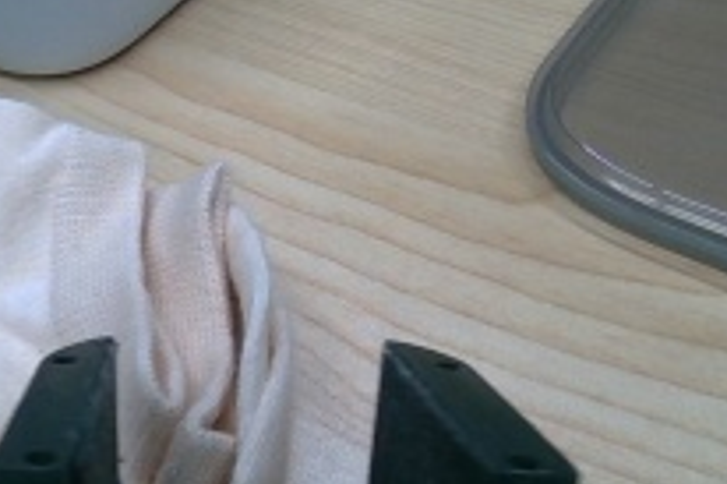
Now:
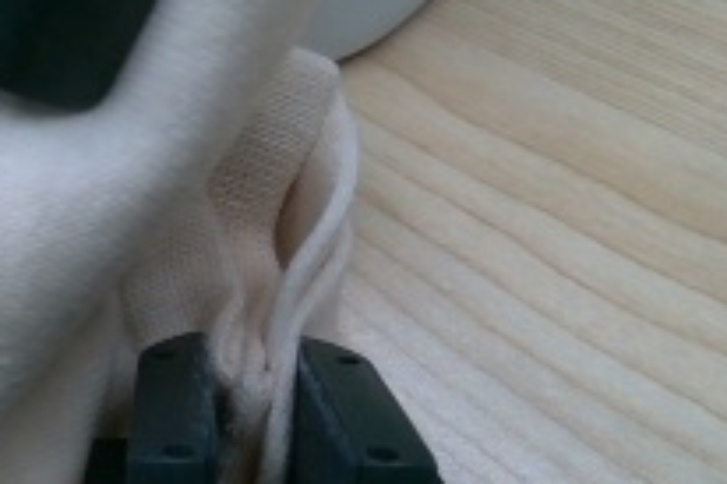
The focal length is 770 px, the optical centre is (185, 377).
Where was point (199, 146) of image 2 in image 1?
moved
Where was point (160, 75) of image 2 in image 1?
moved
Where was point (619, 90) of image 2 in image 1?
[296, 68]
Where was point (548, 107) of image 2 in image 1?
[245, 84]
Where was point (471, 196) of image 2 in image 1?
[186, 147]
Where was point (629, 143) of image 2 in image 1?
[300, 102]
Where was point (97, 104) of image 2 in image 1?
moved
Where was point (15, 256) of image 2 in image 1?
moved
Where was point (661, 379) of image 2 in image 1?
[310, 249]
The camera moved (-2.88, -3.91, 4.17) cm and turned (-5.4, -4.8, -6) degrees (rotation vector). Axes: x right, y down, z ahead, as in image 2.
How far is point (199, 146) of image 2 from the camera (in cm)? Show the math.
Same point in image 1: it moved, so can't triangulate
Depth ≈ 7.0 cm
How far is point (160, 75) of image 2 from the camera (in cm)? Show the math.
Same point in image 1: it moved, so can't triangulate
Depth ≈ 6.6 cm
